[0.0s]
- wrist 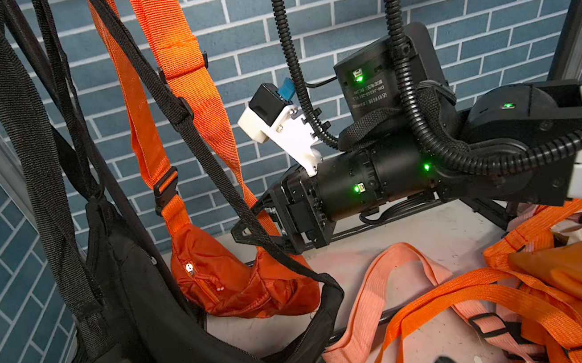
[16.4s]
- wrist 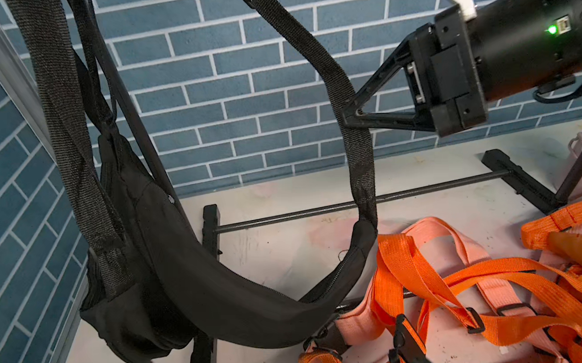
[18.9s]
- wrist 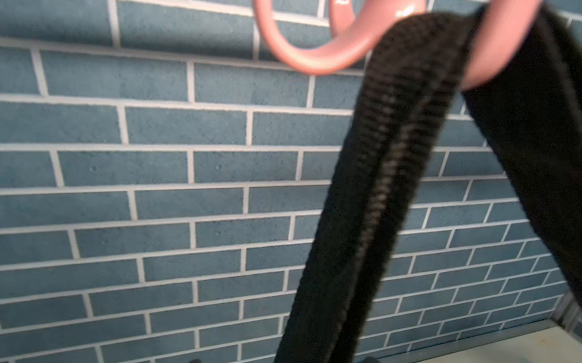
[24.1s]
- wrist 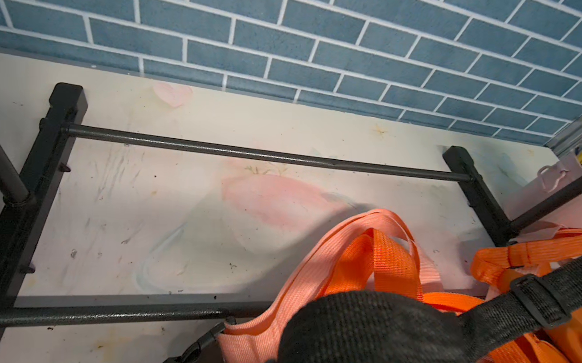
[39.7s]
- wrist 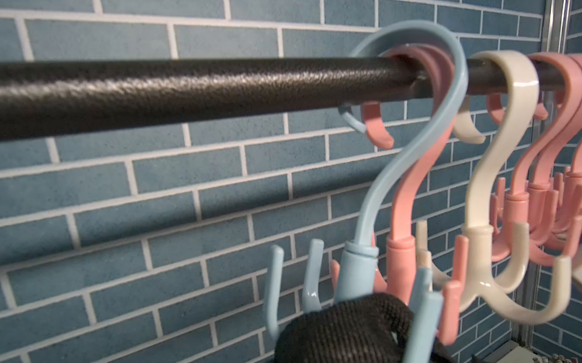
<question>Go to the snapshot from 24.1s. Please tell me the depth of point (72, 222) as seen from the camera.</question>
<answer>26.1 cm</answer>
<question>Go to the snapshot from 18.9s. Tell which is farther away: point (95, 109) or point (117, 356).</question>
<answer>Point (117, 356)</answer>
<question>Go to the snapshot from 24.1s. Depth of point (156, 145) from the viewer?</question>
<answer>34.1 cm</answer>
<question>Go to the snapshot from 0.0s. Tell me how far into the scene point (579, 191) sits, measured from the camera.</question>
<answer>18.1 cm</answer>
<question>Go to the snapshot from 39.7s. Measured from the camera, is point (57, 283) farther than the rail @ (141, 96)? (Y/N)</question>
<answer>Y</answer>
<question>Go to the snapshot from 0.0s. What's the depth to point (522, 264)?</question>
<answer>41.2 cm</answer>
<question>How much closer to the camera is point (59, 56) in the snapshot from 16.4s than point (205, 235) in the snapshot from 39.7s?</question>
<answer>16.9 cm</answer>
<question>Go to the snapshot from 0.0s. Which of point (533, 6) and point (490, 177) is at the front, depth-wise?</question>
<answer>Point (490, 177)</answer>
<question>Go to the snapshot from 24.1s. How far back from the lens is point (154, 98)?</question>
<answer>38.2 cm</answer>
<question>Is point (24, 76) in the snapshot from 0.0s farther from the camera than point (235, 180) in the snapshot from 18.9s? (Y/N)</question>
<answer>N</answer>
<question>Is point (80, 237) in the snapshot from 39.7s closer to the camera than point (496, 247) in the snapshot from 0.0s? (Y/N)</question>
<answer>Y</answer>
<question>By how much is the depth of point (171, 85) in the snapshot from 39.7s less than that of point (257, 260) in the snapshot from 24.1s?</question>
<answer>22.1 cm</answer>
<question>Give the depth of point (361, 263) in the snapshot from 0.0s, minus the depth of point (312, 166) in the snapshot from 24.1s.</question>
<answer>11.8 cm</answer>
